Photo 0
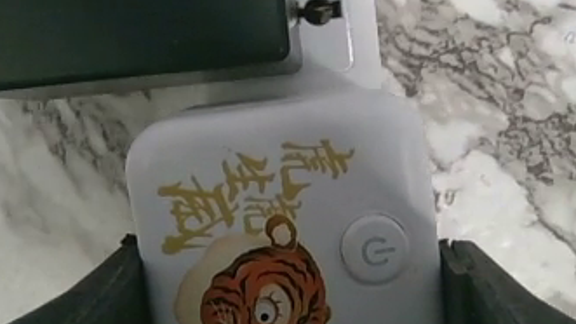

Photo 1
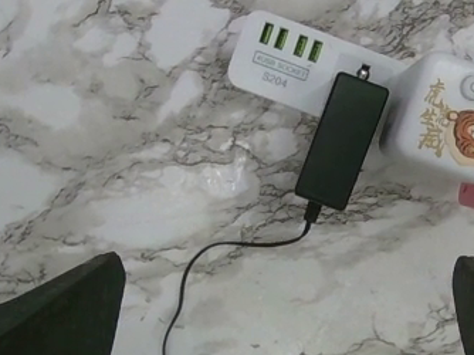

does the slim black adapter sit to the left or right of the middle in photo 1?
Right

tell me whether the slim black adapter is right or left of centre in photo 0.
Left

